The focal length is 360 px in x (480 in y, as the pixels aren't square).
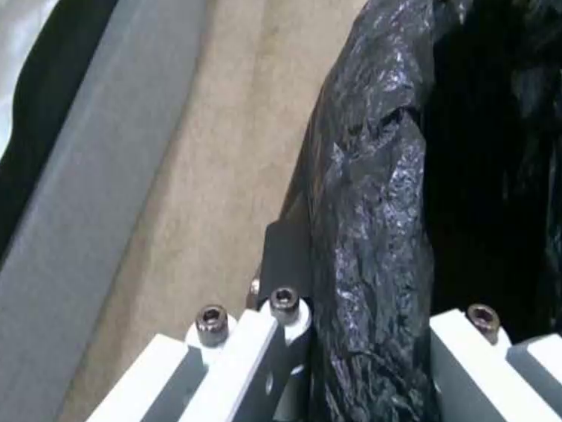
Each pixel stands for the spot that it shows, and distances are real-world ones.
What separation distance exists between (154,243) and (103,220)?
8.3cm

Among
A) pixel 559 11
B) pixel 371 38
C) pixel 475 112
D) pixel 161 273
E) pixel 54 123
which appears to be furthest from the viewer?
pixel 161 273

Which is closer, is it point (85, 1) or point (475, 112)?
point (475, 112)

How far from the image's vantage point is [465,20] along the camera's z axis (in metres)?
0.13

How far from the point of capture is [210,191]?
1.971 feet

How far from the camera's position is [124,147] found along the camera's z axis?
0.54 meters

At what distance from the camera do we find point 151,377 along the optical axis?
80 millimetres

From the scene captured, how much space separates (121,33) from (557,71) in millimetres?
526

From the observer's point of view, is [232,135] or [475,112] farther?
[232,135]

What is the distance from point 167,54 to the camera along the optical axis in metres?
0.63

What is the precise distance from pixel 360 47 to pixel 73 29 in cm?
44.8

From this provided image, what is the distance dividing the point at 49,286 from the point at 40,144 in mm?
126

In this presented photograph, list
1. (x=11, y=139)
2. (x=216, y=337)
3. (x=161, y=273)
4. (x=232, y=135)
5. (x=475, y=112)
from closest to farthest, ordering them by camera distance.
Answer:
(x=216, y=337), (x=475, y=112), (x=11, y=139), (x=161, y=273), (x=232, y=135)

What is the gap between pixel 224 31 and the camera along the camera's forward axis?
77.8 centimetres

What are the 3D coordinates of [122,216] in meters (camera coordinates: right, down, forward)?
(-0.238, 0.006, 0.552)

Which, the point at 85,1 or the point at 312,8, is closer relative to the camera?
the point at 85,1

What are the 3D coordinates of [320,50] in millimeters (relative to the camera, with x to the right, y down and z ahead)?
(77, -234, 704)

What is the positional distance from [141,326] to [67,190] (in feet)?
0.56

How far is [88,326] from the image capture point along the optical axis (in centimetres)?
51.3

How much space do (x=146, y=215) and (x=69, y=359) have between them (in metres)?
0.19

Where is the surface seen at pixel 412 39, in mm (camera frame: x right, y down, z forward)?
(41, -40, 111)

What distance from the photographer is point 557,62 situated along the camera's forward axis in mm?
151

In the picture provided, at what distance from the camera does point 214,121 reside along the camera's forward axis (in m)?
0.67
